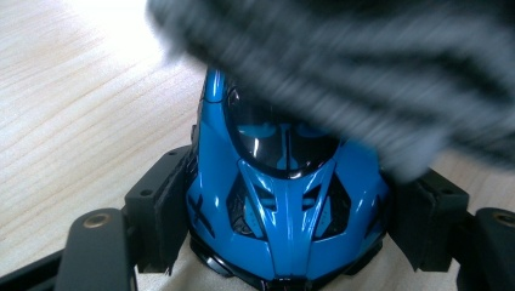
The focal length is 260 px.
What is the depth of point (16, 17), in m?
0.165
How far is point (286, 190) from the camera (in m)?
0.074
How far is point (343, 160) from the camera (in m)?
0.077
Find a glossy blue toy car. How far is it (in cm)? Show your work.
Pixel: (287, 194)
Edge pixels: (190, 157), (375, 253)
Apparent size = √((375 − 190)² + (253 − 157)²) = 208 px
Real size ≈ 6.1 cm
Depth = focal length × real size ÷ apparent size = 260 × 6.1 ÷ 208 = 7.6 cm
